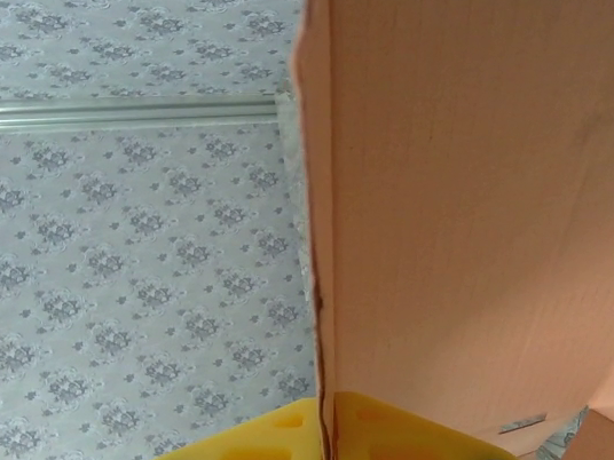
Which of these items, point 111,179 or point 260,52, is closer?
point 260,52

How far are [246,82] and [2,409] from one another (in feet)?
1.93

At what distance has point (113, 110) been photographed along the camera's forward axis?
2.358 feet

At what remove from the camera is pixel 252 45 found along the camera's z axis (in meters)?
0.63

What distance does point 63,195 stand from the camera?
0.69 m

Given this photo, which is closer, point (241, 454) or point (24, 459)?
point (241, 454)

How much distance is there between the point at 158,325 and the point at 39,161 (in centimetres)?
30.9

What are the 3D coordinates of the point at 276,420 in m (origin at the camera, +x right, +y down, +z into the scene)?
(-0.005, 0.034, 0.078)

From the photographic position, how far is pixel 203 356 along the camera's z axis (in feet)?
2.25

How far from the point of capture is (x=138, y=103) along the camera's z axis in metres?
0.72

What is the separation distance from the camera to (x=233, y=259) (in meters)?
0.73

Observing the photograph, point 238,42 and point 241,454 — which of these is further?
point 238,42

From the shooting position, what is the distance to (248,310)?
0.71 m

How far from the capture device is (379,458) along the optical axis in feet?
0.23

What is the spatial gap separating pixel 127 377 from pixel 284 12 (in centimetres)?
55.0

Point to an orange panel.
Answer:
(472, 177)

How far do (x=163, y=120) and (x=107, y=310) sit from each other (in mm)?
314

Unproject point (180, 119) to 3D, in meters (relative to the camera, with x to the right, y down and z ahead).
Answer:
(-0.208, -0.181, 0.750)
